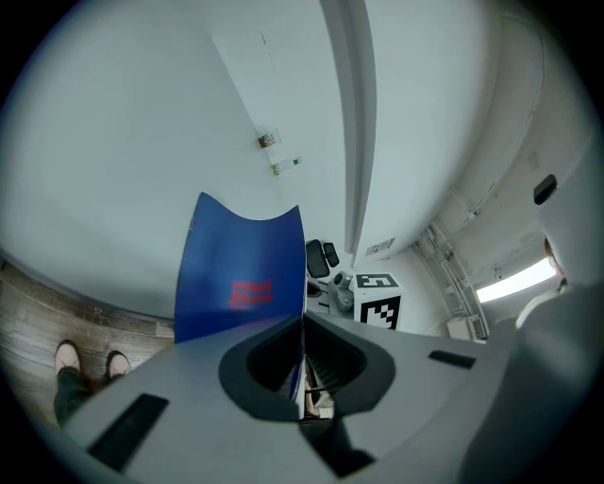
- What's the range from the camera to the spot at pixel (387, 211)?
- The range from the camera to the spot at pixel (387, 211) is 1527 mm.
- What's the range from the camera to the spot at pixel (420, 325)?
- The range from the camera to the spot at pixel (420, 325) is 2211 mm.
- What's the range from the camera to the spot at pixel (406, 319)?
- The range from the camera to the spot at pixel (406, 319) is 2339 mm.
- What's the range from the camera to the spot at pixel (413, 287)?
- The range from the camera to the spot at pixel (413, 287) is 2577 mm.
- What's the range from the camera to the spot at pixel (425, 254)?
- The range from the camera to the spot at pixel (425, 254) is 2613 mm.
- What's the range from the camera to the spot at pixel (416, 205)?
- The range from the camera to the spot at pixel (416, 205) is 1585 mm.
